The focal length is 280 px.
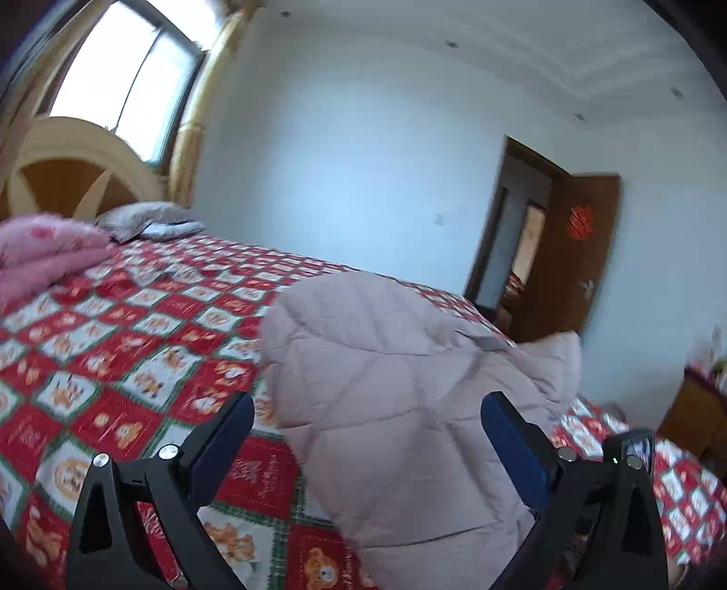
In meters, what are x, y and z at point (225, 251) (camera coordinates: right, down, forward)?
(-0.623, -0.275, 1.104)

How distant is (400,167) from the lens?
6.774 ft

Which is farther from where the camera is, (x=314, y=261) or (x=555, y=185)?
(x=555, y=185)

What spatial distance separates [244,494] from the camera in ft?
0.66

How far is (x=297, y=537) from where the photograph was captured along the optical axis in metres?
0.18

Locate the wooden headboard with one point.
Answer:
[68, 168]

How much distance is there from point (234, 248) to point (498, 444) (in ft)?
4.35

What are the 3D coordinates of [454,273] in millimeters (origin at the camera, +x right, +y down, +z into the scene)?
(788, -354, 2412)

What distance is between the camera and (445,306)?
111.6 centimetres

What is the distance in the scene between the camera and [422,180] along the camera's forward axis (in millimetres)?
2112

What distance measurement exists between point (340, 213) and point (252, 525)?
2228 millimetres

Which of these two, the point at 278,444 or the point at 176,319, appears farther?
the point at 176,319

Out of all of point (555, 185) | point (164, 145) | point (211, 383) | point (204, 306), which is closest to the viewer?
point (211, 383)

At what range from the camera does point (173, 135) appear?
4.115ft

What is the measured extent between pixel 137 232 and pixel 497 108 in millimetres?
2860

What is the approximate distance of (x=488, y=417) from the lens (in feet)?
0.32

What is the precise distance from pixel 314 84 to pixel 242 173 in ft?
3.23

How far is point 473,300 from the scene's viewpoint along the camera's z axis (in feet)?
13.36
